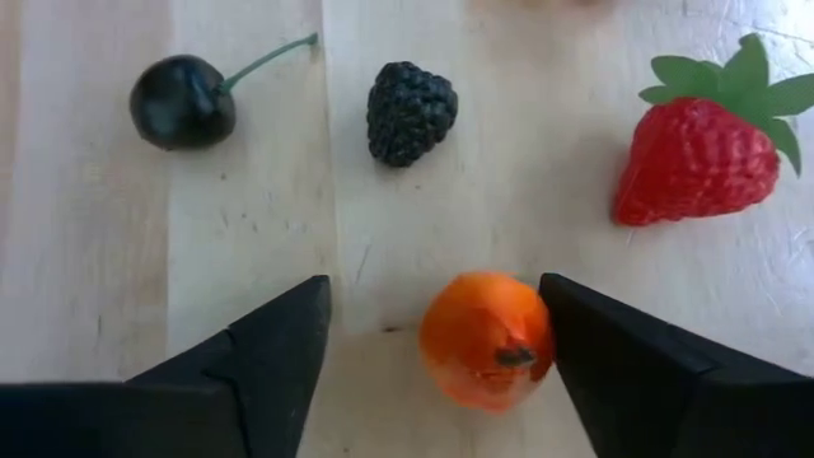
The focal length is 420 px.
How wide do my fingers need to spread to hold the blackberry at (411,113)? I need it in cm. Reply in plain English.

I'd say 2.2 centimetres.

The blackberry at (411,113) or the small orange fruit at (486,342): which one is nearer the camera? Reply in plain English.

The small orange fruit is closest.

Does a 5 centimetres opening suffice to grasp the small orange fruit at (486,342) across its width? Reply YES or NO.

YES.

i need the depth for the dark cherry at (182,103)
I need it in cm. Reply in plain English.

That's 9.8 centimetres.

